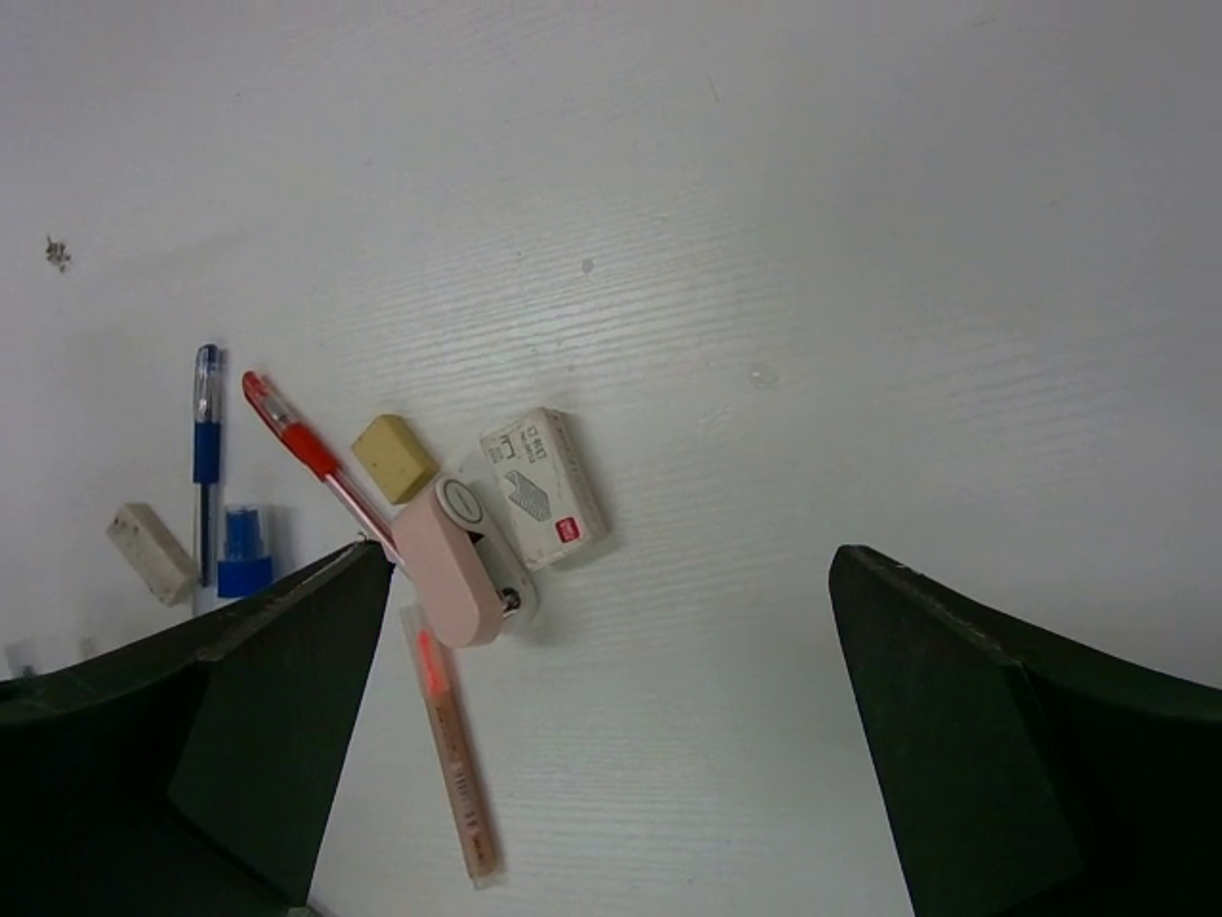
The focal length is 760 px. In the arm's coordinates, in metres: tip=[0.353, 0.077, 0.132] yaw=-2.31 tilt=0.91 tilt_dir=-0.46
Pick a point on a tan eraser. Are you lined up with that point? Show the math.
Tan eraser: at (401, 467)
Spot straight below the gripper: (732, 513)
Offset right in the image ≈ -0.133 m
Offset up in the image ≈ 0.018 m
Image right, in the arm's axes = (cos(yaw), sin(yaw)) = (cos(-2.31), sin(-2.31)) = (-0.674, -0.739)
Image up, in the arm's axes = (-sin(yaw), cos(yaw)) = (0.739, -0.674)
Move = offset right · image right + offset up · image up = -0.133 · (-0.674, -0.739) + 0.018 · (0.739, -0.674) = (0.103, 0.086) m
Goal = tip + move = (0.353, 0.077) + (0.103, 0.086) = (0.456, 0.163) m
Distance to move = √(0.103² + 0.086²) = 0.134 m
Lined up (within 0.02 m)? 0.134 ≥ 0.02, so no
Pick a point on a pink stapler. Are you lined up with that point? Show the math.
Pink stapler: at (478, 593)
Spot straight below the gripper: (732, 513)
Offset right in the image ≈ -0.086 m
Offset up in the image ≈ -0.028 m
Image right, in the arm's axes = (cos(yaw), sin(yaw)) = (cos(-2.31), sin(-2.31)) = (-0.674, -0.739)
Image up, in the arm's axes = (-sin(yaw), cos(yaw)) = (0.739, -0.674)
Move = offset right · image right + offset up · image up = -0.086 · (-0.674, -0.739) + (-0.028) · (0.739, -0.674) = (0.037, 0.082) m
Goal = tip + move = (0.353, 0.077) + (0.037, 0.082) = (0.390, 0.159) m
Distance to move = √(0.037² + 0.082²) = 0.090 m
Lined up (within 0.02 m)? 0.090 ≥ 0.02, so no
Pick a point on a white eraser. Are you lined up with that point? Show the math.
White eraser: at (138, 530)
Spot straight below the gripper: (732, 513)
Offset right in the image ≈ -0.287 m
Offset up in the image ≈ -0.012 m
Image right, in the arm's axes = (cos(yaw), sin(yaw)) = (cos(-2.31), sin(-2.31)) = (-0.674, -0.739)
Image up, in the arm's axes = (-sin(yaw), cos(yaw)) = (0.739, -0.674)
Move = offset right · image right + offset up · image up = -0.287 · (-0.674, -0.739) + (-0.012) · (0.739, -0.674) = (0.185, 0.220) m
Goal = tip + move = (0.353, 0.077) + (0.185, 0.220) = (0.538, 0.297) m
Distance to move = √(0.185² + 0.220²) = 0.287 m
Lined up (within 0.02 m)? 0.287 ≥ 0.02, so no
